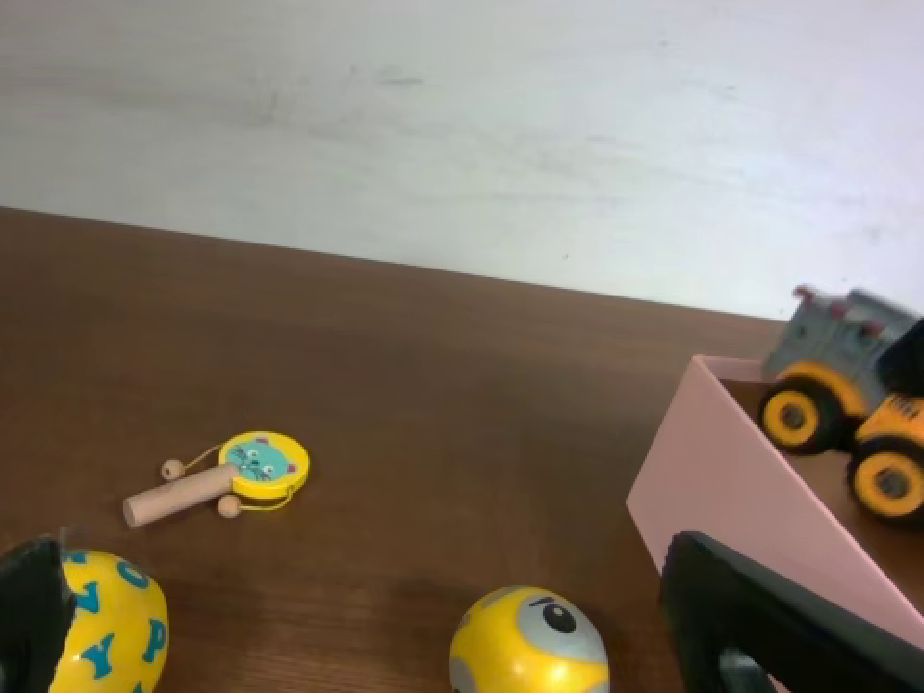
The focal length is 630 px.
Where should a robot be, right or left of the wooden handle, to push it away from the side edge of the picture it's nearest? Left.
To separate the wooden handle from the yellow one-eyed egg at (526, 645) by inserting the gripper between them, on which side of the yellow one-eyed egg at (526, 645) does it enter in the image, right or left? Left.
Sorting by position in the frame with the lowest in the image listed first, which of the yellow one-eyed egg at (526, 645) or the wooden handle comes first? The yellow one-eyed egg.
Suppose a check flags an error unless the yellow one-eyed egg at (526, 645) sits left of the gripper from the camera's view. Would the check pass? No.
